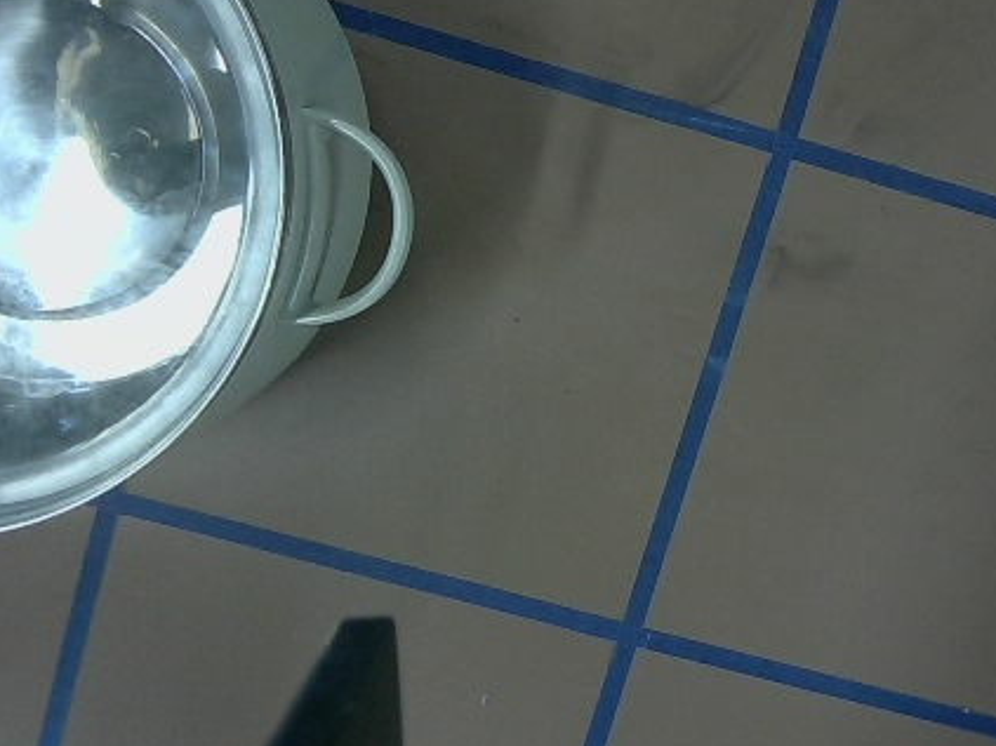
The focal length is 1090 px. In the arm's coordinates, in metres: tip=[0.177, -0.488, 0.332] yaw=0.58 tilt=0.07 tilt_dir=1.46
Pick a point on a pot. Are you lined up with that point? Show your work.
Pot: pixel (130, 149)
Where the gripper would land: (638, 329)
Error right in the picture ≈ -0.184 m
Error up in the picture ≈ 0.081 m
Picture right, in the arm's axes = (cos(yaw), sin(yaw)) = (cos(0.58), sin(0.58)) = (0.836, 0.548)
Picture up, in the arm's axes = (-sin(yaw), cos(yaw)) = (-0.548, 0.836)
Move = error right × picture right + error up × picture up = -0.184 × (0.836, 0.548) + 0.081 × (-0.548, 0.836) = (-0.198, -0.033) m
Target = tip + move = (0.177, -0.488) + (-0.198, -0.033) = (-0.021, -0.521) m
Length of the move = √((-0.198)² + (-0.033)²) = 0.201 m
Lined up (within 0.02 m)? 0.201 ≥ 0.02, so no
